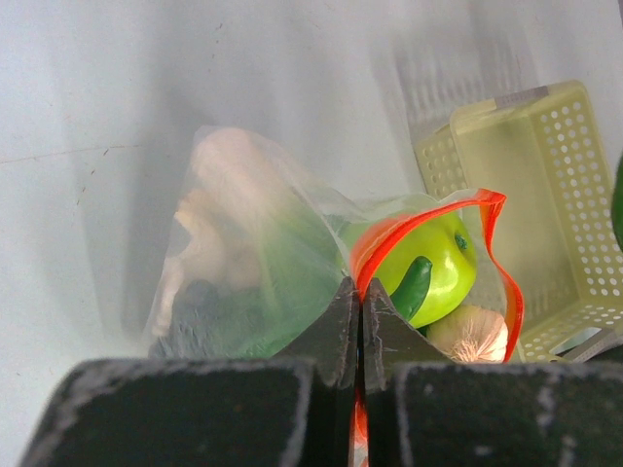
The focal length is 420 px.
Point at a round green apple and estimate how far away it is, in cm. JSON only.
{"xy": [444, 265], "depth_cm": 22.0}
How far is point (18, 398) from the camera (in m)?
0.31
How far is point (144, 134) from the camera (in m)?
0.36
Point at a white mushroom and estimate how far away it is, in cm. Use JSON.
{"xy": [468, 333], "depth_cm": 23.4}
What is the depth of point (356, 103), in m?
0.45
